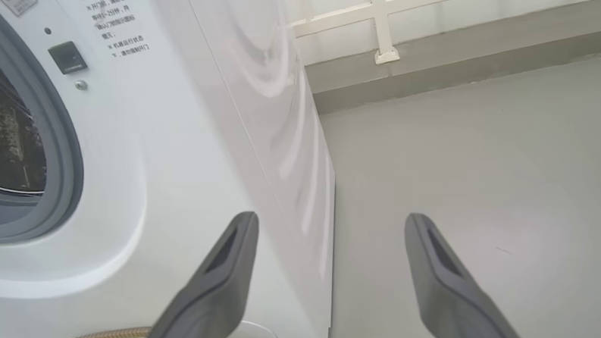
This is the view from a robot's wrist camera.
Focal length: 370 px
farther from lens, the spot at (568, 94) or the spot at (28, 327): spot at (568, 94)
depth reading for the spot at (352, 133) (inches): 41.0
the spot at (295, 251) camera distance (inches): 17.3
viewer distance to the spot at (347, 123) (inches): 43.1
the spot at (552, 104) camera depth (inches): 34.5
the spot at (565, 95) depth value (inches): 35.0
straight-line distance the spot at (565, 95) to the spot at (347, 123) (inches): 22.1
